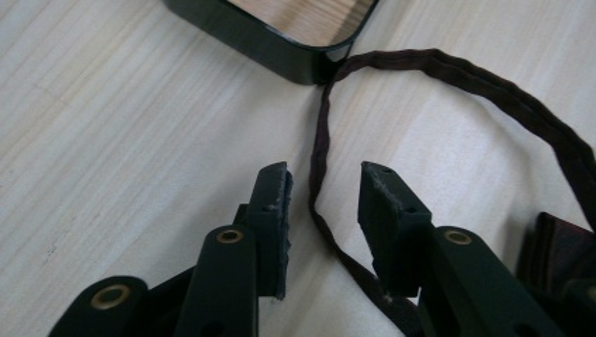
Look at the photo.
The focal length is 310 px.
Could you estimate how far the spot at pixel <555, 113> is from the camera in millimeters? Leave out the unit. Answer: 147
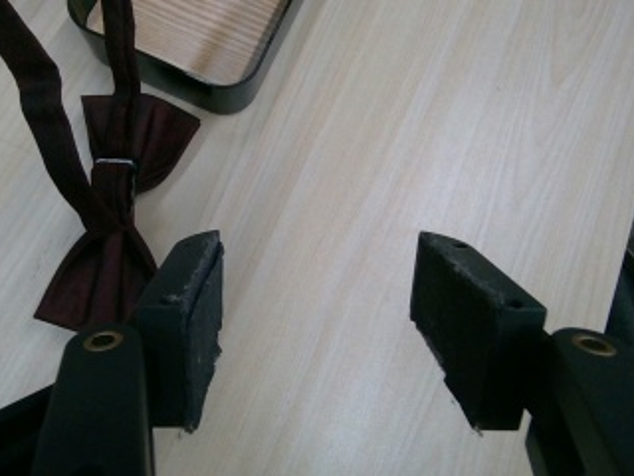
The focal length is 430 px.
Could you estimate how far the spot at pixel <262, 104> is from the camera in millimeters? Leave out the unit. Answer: 236
